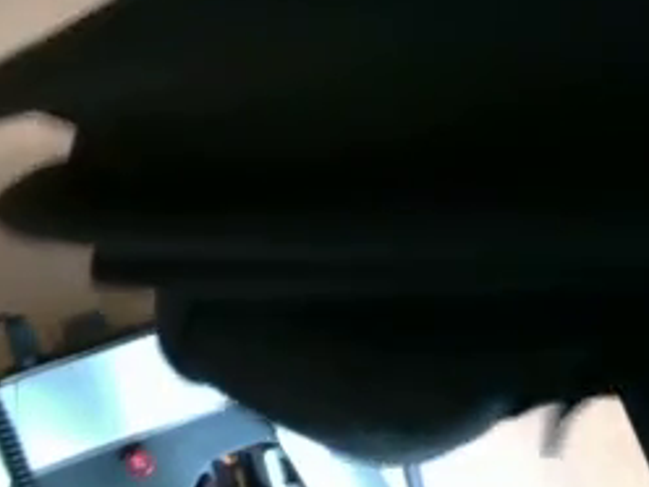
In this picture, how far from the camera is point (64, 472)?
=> 82.4 centimeters
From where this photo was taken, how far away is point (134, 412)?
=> 84.6 centimeters
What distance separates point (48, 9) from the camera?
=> 105.3 centimeters
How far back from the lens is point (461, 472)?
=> 128.5 centimeters
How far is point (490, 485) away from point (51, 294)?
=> 71.5 centimeters
